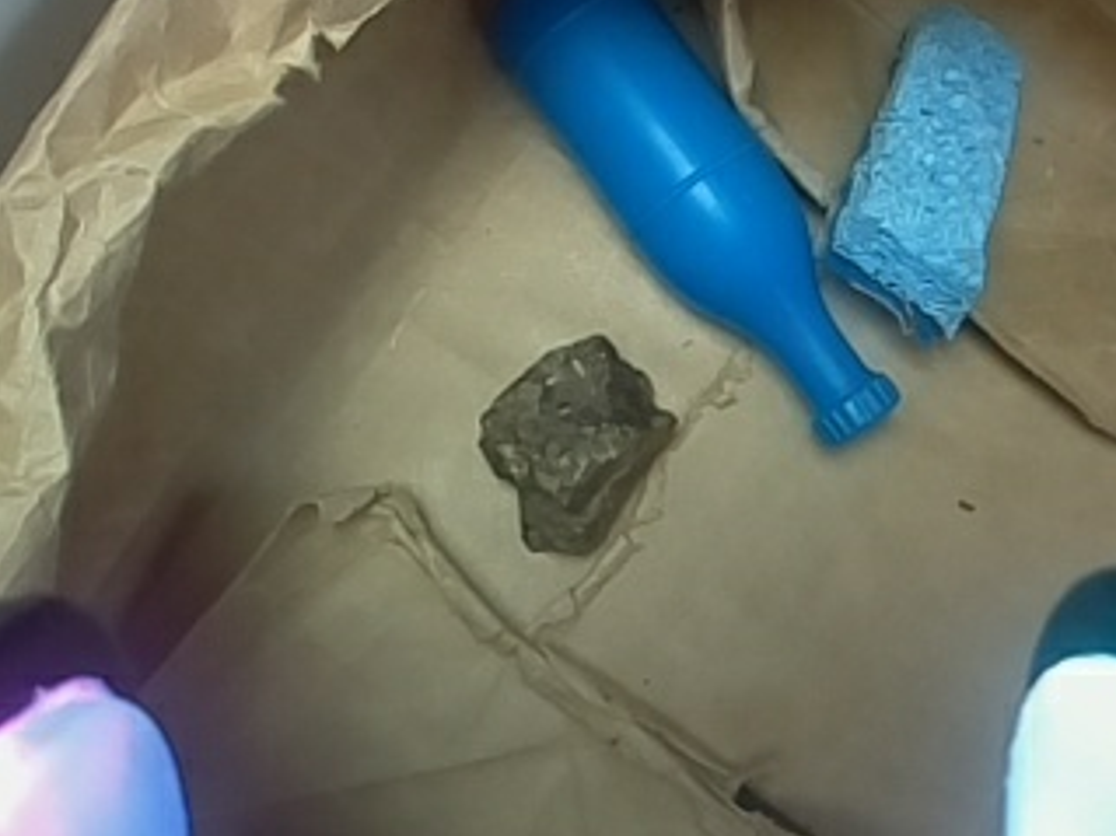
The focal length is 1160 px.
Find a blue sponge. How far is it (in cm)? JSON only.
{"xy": [925, 173], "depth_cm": 22.4}
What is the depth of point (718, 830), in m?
0.215
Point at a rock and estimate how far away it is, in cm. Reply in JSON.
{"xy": [568, 438], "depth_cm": 20.8}
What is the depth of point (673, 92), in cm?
22.4
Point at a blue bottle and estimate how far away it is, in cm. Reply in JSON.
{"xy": [683, 183], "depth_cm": 22.1}
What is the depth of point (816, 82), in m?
0.254
